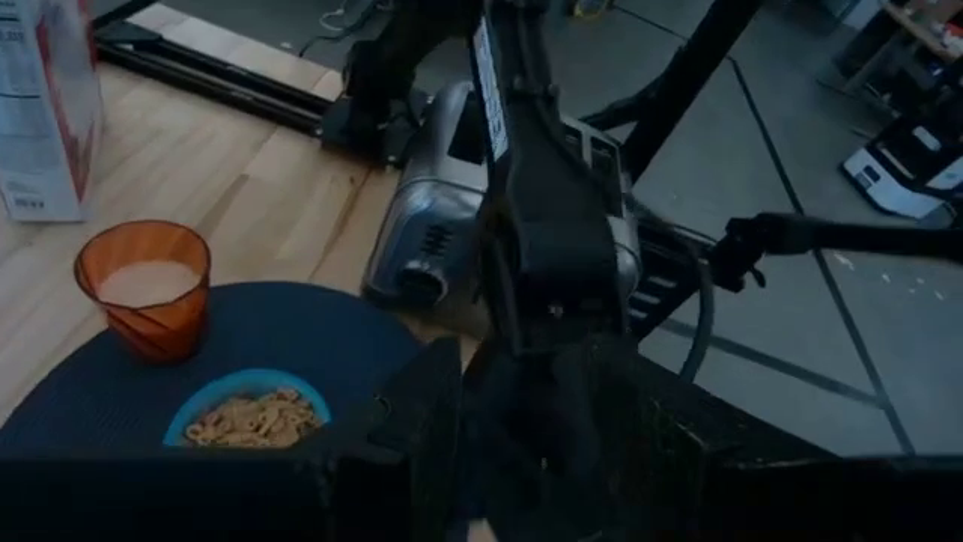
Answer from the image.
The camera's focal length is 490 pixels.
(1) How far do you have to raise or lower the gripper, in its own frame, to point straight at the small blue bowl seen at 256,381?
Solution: down by 17.2 cm
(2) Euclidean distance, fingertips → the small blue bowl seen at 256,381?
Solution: roughly 37.6 cm
